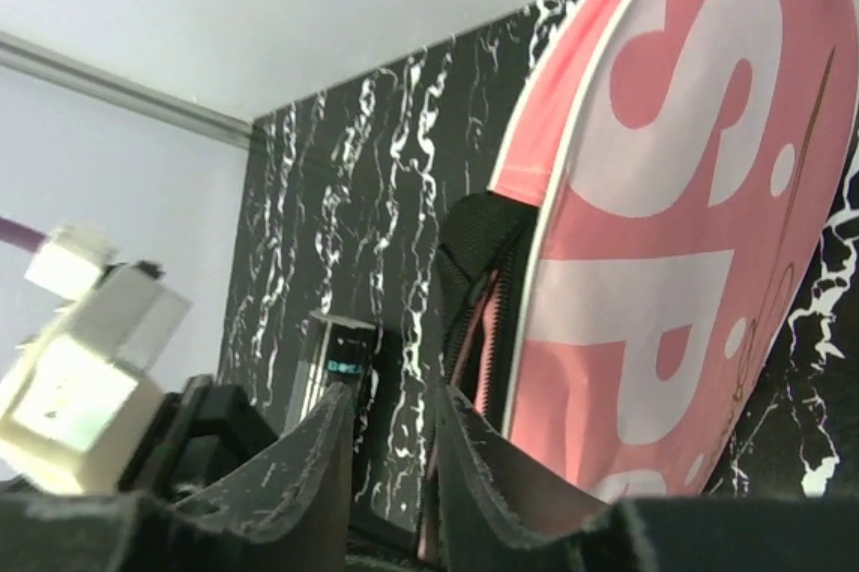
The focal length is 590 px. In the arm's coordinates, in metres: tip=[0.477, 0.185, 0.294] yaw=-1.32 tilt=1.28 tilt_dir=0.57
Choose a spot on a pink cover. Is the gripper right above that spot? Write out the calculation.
Pink cover: pixel (679, 131)
Spot straight below the gripper: (761, 442)
Gap right in the picture ≈ 0.052 m (measured in the arm's xy plane; from this camera angle, the point appears left of the landing spot)
Gap up in the picture ≈ 0.084 m
Picture right, in the arm's axes = (cos(yaw), sin(yaw)) = (cos(-1.32), sin(-1.32)) = (0.248, -0.969)
Picture up, in the arm's axes = (-sin(yaw), cos(yaw)) = (0.969, 0.248)
Move = gap right × picture right + gap up × picture up = 0.052 × (0.248, -0.969) + 0.084 × (0.969, 0.248) = (0.094, -0.030) m
Goal = tip + move = (0.477, 0.185) + (0.094, -0.030) = (0.571, 0.155) m
Length of the move = √(0.094² + (-0.030)²) = 0.099 m
Lined up (within 0.02 m)? 0.099 ≥ 0.02, so no
